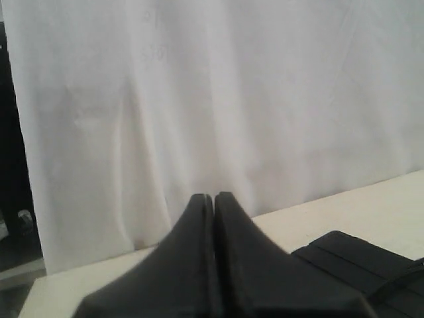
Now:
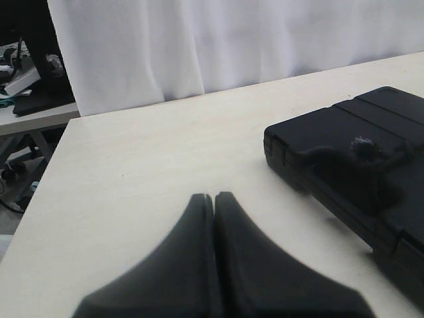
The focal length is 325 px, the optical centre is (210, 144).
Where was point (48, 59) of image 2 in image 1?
[19, 215]
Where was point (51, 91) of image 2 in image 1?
[17, 247]
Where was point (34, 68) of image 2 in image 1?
[3, 224]
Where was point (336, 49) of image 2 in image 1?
[289, 190]
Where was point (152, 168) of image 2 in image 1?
out of view
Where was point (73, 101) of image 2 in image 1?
[40, 258]
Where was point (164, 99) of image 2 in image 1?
[134, 249]
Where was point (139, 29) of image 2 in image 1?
[111, 187]
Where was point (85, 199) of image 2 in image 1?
out of view
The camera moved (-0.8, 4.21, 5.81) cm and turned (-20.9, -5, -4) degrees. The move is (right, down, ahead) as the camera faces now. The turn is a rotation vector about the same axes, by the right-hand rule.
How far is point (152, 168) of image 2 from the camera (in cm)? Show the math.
Same point in image 1: out of view, so can't triangulate
Depth ≈ 48.7 cm
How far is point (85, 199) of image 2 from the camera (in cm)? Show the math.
Same point in image 1: out of view, so can't triangulate
Depth ≈ 44.8 cm
